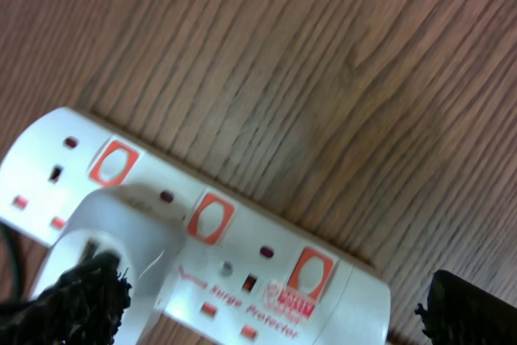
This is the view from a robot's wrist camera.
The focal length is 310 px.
How far is the fingertip position from the white elongated plastic power strip (mm)? Answer: 55mm
